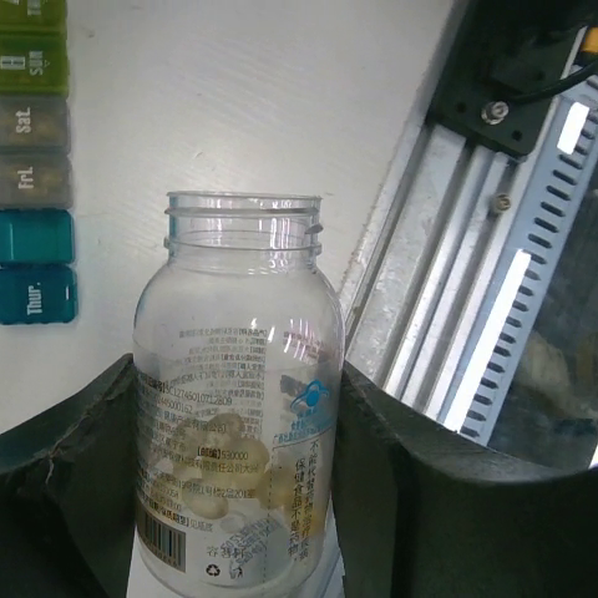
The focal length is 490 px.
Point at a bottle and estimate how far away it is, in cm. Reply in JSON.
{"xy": [241, 329], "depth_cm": 9.8}
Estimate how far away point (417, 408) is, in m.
0.297
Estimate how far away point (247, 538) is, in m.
0.104
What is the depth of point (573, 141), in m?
0.306
